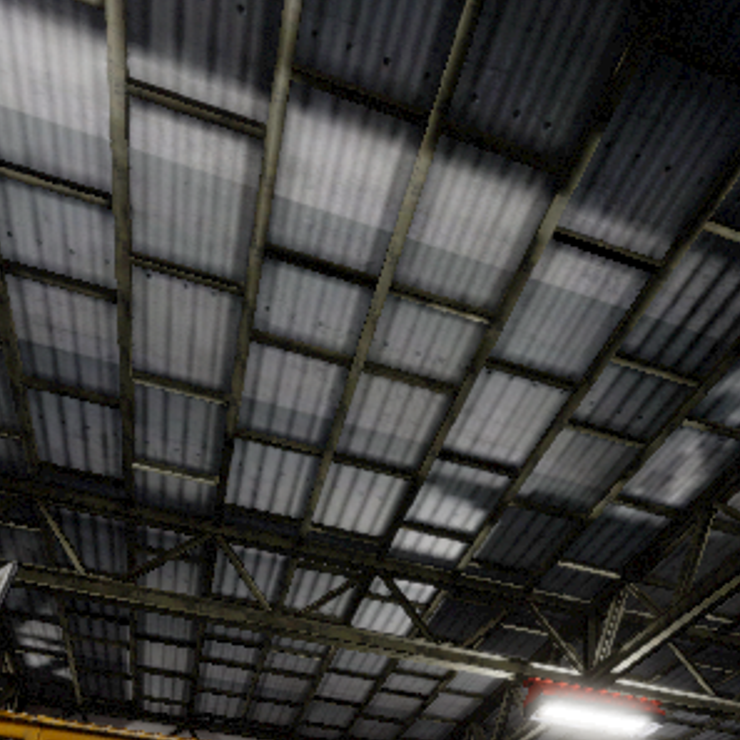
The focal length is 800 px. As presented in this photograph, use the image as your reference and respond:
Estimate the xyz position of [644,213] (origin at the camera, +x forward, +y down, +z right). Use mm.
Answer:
(5500, -1080, 1926)

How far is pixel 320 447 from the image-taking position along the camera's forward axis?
808cm

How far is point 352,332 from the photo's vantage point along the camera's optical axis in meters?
6.83

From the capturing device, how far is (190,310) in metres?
6.96

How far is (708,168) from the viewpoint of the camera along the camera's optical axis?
203 inches

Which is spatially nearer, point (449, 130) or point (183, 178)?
point (449, 130)

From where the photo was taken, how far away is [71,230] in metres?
6.54

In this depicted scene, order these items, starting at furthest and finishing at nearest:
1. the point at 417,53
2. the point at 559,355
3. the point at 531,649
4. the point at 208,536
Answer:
the point at 531,649 → the point at 208,536 → the point at 559,355 → the point at 417,53

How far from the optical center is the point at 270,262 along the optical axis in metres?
6.44

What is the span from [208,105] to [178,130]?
0.32m

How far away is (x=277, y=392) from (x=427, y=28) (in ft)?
11.9

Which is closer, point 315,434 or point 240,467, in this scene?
point 315,434

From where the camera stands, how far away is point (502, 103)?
5.15 metres

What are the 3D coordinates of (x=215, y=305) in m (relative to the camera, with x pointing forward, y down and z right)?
(6.87, -0.48, -1.18)

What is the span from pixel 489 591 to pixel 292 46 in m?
6.65

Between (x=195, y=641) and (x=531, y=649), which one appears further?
(x=195, y=641)

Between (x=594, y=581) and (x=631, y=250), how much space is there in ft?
16.6

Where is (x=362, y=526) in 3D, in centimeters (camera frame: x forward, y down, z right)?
(910, 182, -5)

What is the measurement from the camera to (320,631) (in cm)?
879

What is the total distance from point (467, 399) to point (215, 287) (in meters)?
2.31

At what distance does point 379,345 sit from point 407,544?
3284mm

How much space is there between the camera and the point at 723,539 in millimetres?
8246

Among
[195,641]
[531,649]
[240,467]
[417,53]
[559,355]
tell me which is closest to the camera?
[417,53]
